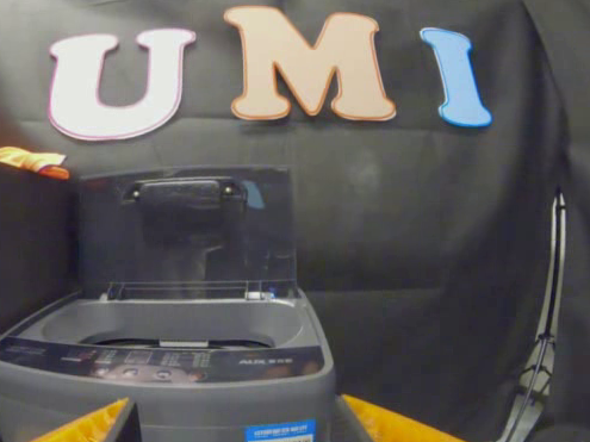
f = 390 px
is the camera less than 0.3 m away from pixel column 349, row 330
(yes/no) No
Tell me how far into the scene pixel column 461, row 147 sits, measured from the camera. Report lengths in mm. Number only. 744
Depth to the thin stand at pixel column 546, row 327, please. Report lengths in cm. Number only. 75.0
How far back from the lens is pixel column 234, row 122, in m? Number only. 0.625
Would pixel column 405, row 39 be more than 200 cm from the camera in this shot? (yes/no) No
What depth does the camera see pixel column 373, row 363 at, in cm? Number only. 71.0
